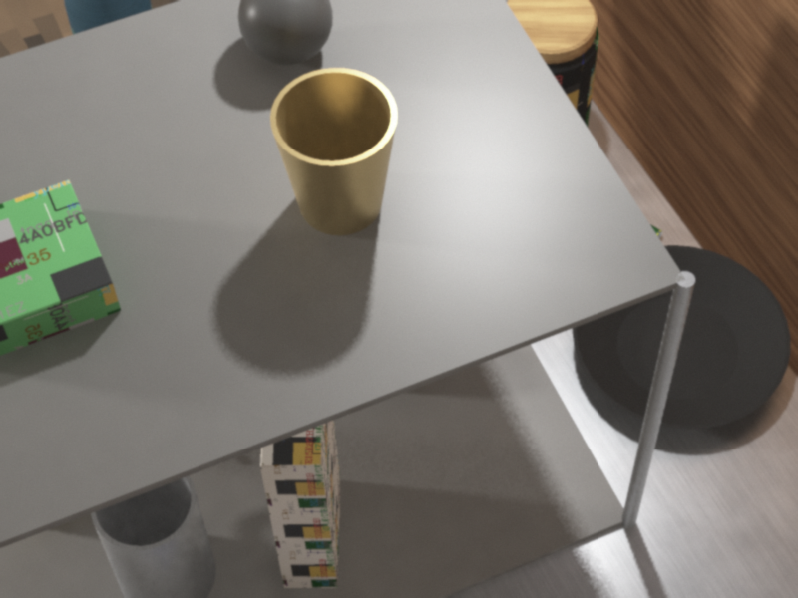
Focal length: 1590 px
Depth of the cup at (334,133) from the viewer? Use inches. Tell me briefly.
35.3 inches, roughly.
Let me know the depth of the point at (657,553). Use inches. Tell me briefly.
Roughly 44.2 inches from the viewpoint.
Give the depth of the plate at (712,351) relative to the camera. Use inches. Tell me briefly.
The depth is 47.5 inches.
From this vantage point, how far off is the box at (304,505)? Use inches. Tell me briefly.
It's about 39.2 inches away.
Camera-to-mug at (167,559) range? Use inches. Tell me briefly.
Roughly 40.2 inches from the viewpoint.
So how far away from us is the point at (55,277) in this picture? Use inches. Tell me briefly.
Around 33.5 inches.
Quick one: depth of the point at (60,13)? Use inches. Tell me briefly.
103.1 inches from the camera.
